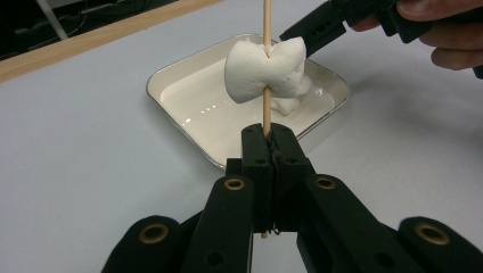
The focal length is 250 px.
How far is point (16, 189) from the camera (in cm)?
18.8
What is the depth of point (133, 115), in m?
0.24
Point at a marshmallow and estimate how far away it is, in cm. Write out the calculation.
Pixel: (255, 71)
Opposite edges: (224, 73), (304, 68)
Size in the image = sqrt((304 - 224)^2 + (73 - 68)^2) = 80 px
Actual size ≈ 3.7 cm
Depth = focal length * actual size / size in the image = 250 * 3.7 / 80 = 11.6 cm
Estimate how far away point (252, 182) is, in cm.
7.3
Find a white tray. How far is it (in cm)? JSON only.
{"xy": [185, 88], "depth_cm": 25.7}
